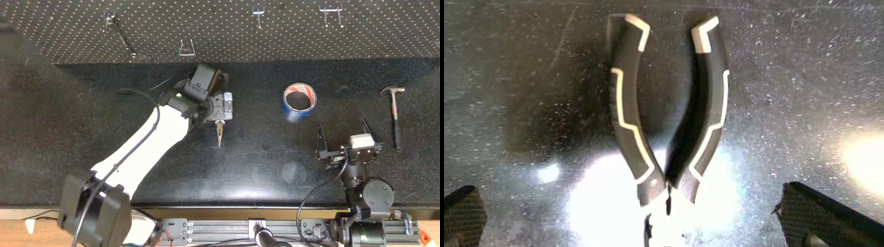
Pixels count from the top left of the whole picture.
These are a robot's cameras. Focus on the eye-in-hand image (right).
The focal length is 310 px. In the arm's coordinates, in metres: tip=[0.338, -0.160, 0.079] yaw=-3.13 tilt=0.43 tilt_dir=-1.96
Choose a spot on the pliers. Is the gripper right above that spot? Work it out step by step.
Pliers: pixel (626, 118)
Going straight down, the gripper lands at: (611, 149)
Error right in the image ≈ 0.006 m
Error up in the image ≈ 0.019 m
Image right, in the arm's axes = (cos(yaw), sin(yaw)) = (cos(-3.13), sin(-3.13)) = (-1.000, -0.012)
Image up, in the arm's axes = (-sin(yaw), cos(yaw)) = (0.012, -1.000)
Move = error right × image right + error up × image up = 0.006 × (-1.000, -0.012) + 0.019 × (0.012, -1.000) = (-0.006, -0.019) m
New position = tip + move = (0.338, -0.160) + (-0.006, -0.019) = (0.332, -0.179) m
Length of the move = √((-0.006)² + (-0.019)²) = 0.01992 m
Lined up (within 0.02 m)? 0.01992 < 0.02, so yes
